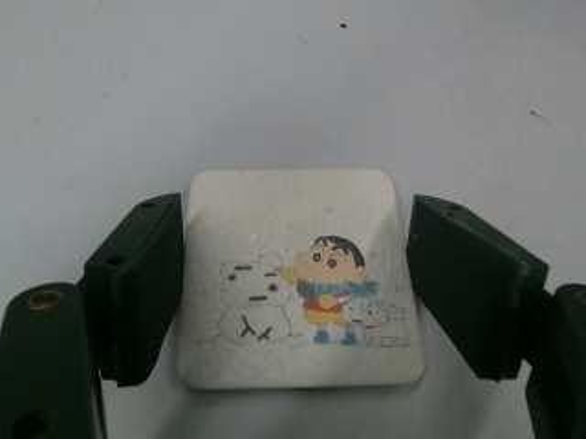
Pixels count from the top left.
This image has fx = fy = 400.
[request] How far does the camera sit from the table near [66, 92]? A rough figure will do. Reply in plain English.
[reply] About 115 mm.
